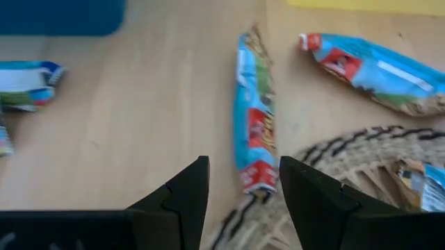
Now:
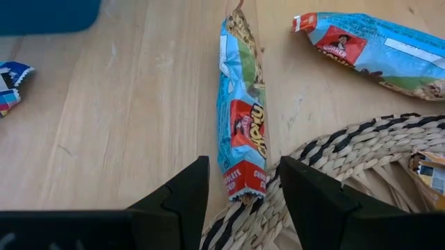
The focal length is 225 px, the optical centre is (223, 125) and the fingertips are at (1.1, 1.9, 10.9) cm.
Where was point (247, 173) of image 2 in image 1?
[262, 170]
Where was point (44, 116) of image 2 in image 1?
[75, 112]
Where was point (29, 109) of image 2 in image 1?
[61, 105]
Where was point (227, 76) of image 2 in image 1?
[244, 86]
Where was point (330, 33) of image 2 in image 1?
[332, 53]
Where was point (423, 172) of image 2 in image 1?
[403, 175]
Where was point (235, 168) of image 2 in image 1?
[251, 166]
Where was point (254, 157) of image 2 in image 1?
[267, 157]
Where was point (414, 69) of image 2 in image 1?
[401, 88]
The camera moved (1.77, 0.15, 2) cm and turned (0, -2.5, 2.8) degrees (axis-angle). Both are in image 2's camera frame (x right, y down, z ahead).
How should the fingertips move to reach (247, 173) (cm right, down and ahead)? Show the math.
Same point in image 1: (262, 170)
Lens distortion: small
Without the rotation = (262, 170) rotated by (0, 2.5, -2.8) degrees = (274, 168)
Disparity in x = 274 - 247 = 27 px
Pixels from centre = 274 - 223 = 51 px
Depth = (focal length * move right - pixels from centre * move ahead) / disparity = (225 * 1.77 - 51 * 2) / 27 = (398.25 - 102) / 27 = 296.25 / 27 = 11.0 cm
Right of the camera = (x - centre x) * depth / focal length = (247 - 223) * 11.0 / 225 = 1.2 cm
Down from the camera = (y - centre y) * depth / focal length = (173 - 125) * 11.0 / 225 = 2.3 cm
Offset = (right, down, depth) - fingertips = (1.2, 2.3, 11.0) - (1.1, 1.9, 10.9) = (0.1, 0.4, 0.1) cm
Would closing now pinch that exact spot? yes
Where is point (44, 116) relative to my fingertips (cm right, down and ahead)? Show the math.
Same point in image 1: (75, 112)
Lens distortion: small
Without the rotation = (75, 112) rotated by (0, 2.5, -2.8) degrees = (88, 119)
Disparity in x = 88 - 44 = 44 px
Pixels from centre = 88 - 223 = -135 px
Depth = (focal length * move right - pixels from centre * move ahead) / disparity = (225 * 1.77 - (-135) * 2) / 44 = (398.25 - (-270)) / 44 = 668.25 / 44 = 15.2 cm
Right of the camera ~ -12.3 cm
Down from the camera ~ -0.6 cm
Offset = (right, down, depth) - fingertips = (-12.3, -0.6, 15.2) - (1.1, 1.9, 10.9) = (-13.4, -2.5, 4.3) cm
Would closing now pinch that exact spot? no
